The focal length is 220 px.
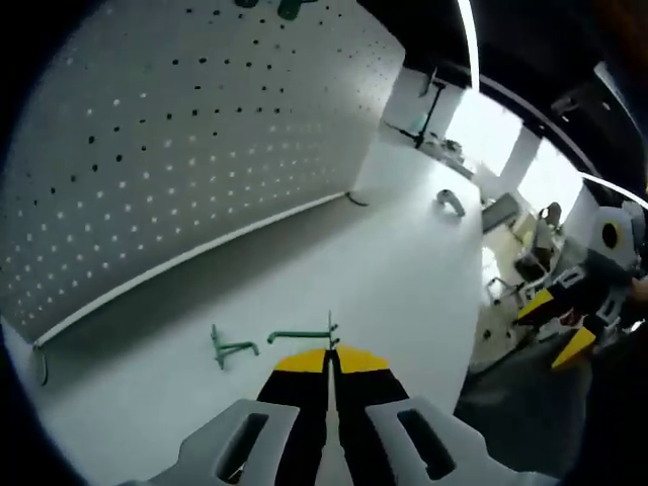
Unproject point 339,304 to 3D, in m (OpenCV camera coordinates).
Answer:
(0.016, 0.071, 0.263)

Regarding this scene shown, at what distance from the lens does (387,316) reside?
26.7 cm

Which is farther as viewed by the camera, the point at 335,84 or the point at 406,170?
the point at 406,170

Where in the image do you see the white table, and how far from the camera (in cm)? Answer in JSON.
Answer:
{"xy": [405, 294], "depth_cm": 30.7}

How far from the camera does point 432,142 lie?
2872 mm

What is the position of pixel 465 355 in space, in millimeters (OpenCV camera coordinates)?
(204, 160, 241)

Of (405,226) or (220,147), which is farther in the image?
(405,226)

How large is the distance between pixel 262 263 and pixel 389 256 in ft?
0.696

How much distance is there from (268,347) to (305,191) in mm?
264

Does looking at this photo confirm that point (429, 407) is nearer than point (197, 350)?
Yes

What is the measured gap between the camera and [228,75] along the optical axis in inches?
5.45

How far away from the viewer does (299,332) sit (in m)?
0.219

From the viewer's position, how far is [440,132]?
160.71 inches

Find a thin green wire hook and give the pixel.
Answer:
(303, 334)

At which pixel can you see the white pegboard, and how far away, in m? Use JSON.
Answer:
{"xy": [203, 132], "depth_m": 0.163}

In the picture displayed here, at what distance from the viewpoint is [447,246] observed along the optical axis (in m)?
0.457

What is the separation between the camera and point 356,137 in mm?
378

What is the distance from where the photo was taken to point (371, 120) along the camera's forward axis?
14.69 inches

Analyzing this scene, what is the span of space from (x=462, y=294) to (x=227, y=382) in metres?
0.398

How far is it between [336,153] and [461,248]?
387 millimetres
